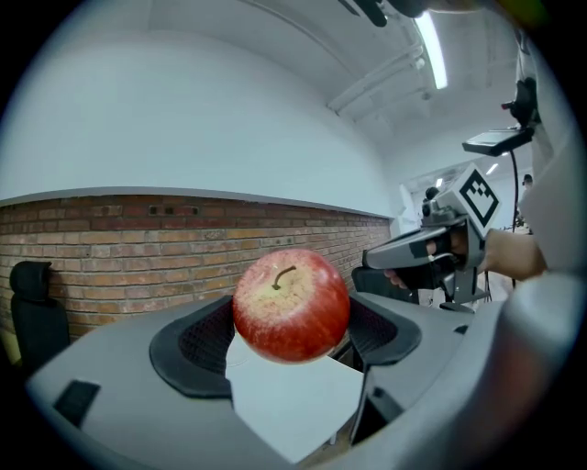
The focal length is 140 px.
- Find an apple and give the pixel. Not visible? Then just say "N/A".
- (292, 306)
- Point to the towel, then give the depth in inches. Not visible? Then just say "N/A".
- N/A
- Compute the depth of the spot at (261, 303) in camera coordinates. Measure in inches. Reply in plain English.
- Looking through the camera, the spot at (261, 303) is about 2.5 in away.
